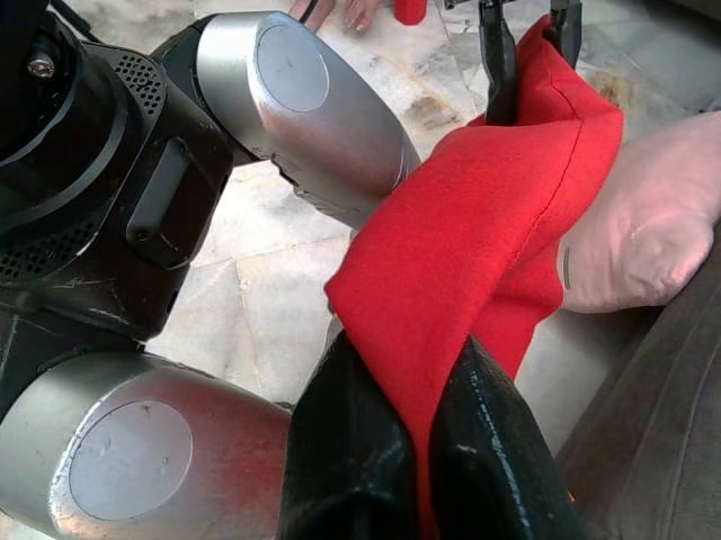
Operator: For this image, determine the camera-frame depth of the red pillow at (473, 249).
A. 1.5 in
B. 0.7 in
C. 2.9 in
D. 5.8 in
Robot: C
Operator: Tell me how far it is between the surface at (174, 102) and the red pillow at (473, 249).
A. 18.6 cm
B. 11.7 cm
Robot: A
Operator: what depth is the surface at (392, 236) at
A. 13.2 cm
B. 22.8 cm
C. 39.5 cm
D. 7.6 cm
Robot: D
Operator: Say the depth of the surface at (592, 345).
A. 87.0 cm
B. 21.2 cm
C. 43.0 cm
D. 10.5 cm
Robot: A
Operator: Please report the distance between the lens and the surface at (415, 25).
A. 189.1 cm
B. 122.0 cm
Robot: B
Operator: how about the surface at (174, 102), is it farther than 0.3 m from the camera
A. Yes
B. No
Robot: B
